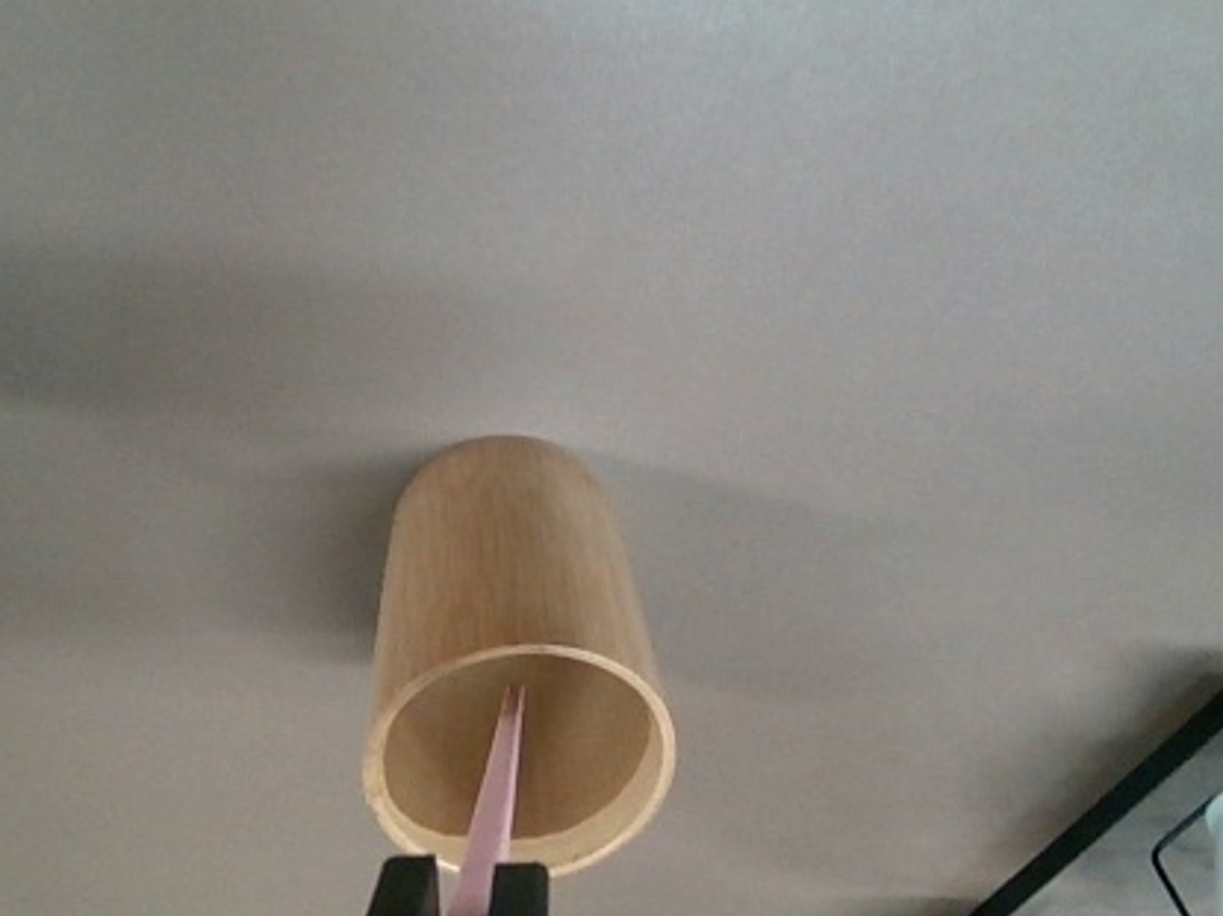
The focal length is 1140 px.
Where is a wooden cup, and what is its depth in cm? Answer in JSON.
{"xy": [511, 587], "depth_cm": 30.3}
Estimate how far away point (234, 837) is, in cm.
46.4
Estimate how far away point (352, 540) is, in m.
0.404
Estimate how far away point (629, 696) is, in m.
0.333
